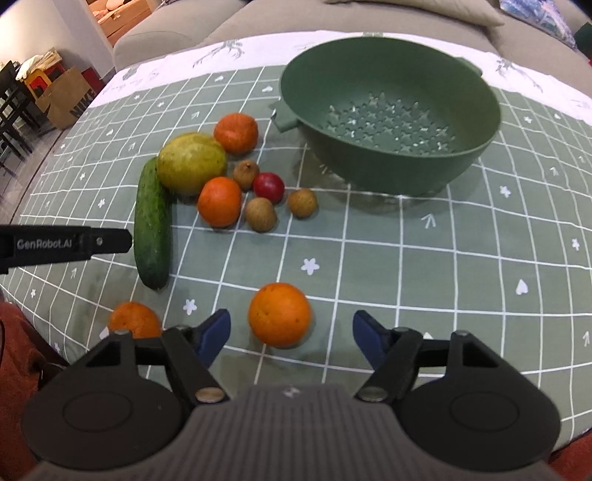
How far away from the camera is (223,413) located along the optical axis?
0.049 m

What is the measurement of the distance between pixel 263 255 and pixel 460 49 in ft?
1.711

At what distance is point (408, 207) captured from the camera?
22.6 cm

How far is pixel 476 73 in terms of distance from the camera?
7.19 inches

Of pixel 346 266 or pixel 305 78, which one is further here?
pixel 305 78

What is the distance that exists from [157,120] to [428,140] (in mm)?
375

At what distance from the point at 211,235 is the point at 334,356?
0.493 ft

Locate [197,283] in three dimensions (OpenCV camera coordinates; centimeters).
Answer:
(-8.2, 3.0, 23.1)

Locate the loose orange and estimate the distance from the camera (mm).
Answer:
(279, 315), 173 mm

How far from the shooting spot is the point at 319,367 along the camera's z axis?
0.614ft

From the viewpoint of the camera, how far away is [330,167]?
0.223 metres

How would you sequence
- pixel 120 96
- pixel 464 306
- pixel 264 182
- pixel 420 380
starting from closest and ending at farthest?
pixel 420 380
pixel 464 306
pixel 264 182
pixel 120 96

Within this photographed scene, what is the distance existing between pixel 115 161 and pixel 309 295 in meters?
0.343

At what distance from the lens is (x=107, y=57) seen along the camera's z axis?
1.425 m

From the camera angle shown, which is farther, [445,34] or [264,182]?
[445,34]

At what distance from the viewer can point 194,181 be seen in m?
0.233

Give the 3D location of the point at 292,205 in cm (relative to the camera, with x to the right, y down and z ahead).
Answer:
(0.1, -3.6, 22.9)

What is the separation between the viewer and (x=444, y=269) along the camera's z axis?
0.198 m
